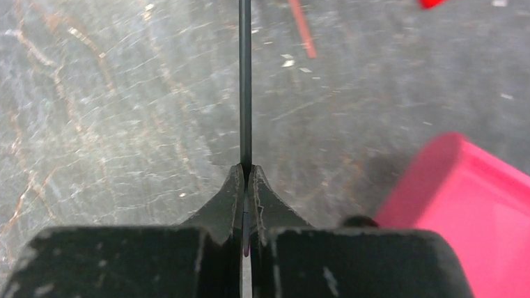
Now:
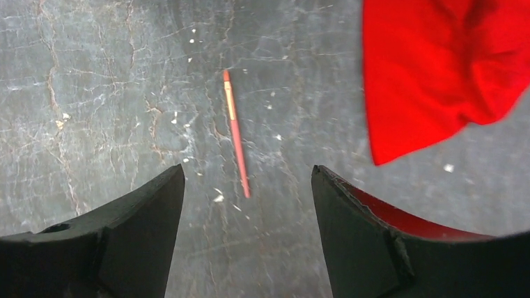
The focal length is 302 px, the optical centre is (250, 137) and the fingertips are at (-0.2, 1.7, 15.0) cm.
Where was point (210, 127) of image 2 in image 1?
out of view
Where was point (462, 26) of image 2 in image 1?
out of view
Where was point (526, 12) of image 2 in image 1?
out of view
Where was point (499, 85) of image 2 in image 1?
out of view
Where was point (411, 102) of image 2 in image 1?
out of view
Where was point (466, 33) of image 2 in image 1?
out of view
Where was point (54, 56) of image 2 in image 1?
out of view
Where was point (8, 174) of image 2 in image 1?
[115, 66]
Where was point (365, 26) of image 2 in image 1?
out of view
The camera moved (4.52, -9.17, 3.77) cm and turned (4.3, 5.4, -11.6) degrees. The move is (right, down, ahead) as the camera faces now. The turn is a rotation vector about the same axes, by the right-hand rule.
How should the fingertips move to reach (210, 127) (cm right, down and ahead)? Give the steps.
Same point in image 1: out of view, so can't triangulate
Estimated depth ≈ 23.4 cm
Right of the camera = (x - centre x) * depth / focal length = (210 - 250) * 23.4 / 302 = -3.1 cm
Down from the camera = (y - centre y) * depth / focal length = (127 - 137) * 23.4 / 302 = -0.8 cm
Offset = (right, down, depth) - fingertips = (-3.1, -0.8, 23.4) - (-0.2, 1.7, 15.0) = (-2.9, -2.5, 8.4) cm
Is that point where the fingertips would close? no
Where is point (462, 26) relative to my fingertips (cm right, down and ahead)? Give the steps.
Same point in image 1: out of view, so can't triangulate
Estimated depth ≈ 24.8 cm
Right of the camera ≈ 17.6 cm
Down from the camera ≈ -9.2 cm
Offset = (right, down, depth) - fingertips = (17.6, -9.2, 24.8) - (-0.2, 1.7, 15.0) = (17.8, -10.9, 9.8) cm
Is that point where the fingertips would close? no
